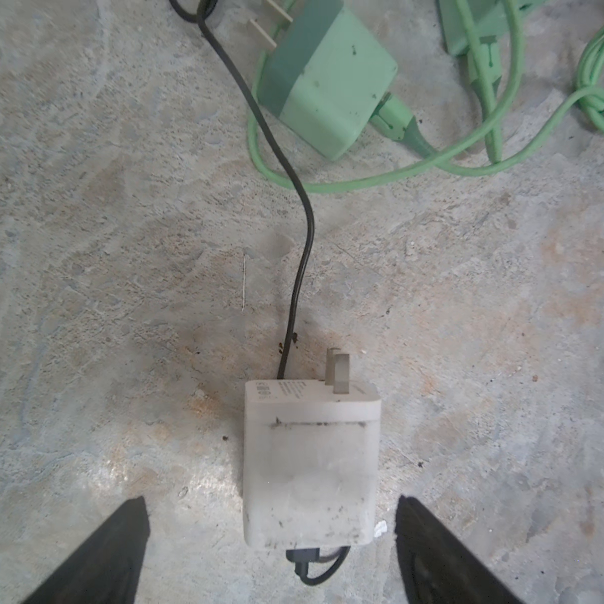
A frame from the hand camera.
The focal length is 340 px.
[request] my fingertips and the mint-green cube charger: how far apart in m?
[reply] 0.146 meters.
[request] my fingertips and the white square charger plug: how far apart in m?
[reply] 0.038 meters.
